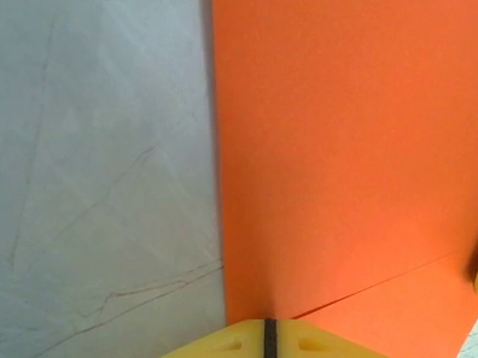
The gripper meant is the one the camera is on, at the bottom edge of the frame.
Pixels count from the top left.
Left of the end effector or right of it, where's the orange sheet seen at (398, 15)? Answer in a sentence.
That's right.
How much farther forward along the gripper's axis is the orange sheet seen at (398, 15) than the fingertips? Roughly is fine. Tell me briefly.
0.02 metres from the fingertips.
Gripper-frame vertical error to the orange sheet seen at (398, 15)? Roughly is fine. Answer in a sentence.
Shift 0.06 metres up to line up.
